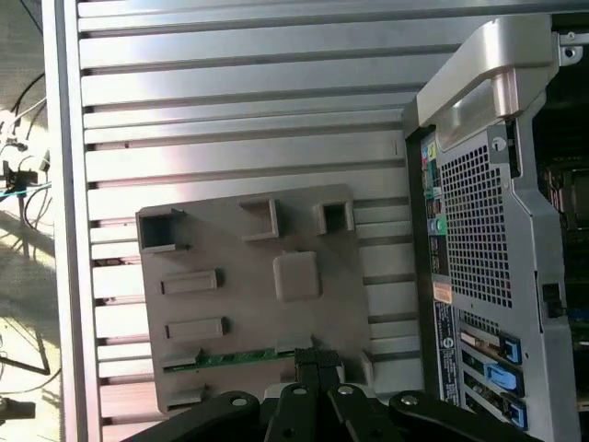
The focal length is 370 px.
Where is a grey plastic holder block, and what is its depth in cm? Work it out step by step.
Position in the image: (252, 287)
Edge pixels: (147, 310), (363, 285)
Apparent size = sqrt((363 - 147)^2 + (310 - 285)^2) = 217 px
True size: about 21.6 cm
Distance = focal length * true size / apparent size = 370 * 21.6 / 217 = 36.8 cm
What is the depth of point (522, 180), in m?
0.223
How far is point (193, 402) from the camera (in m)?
0.343
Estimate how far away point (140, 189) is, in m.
0.371
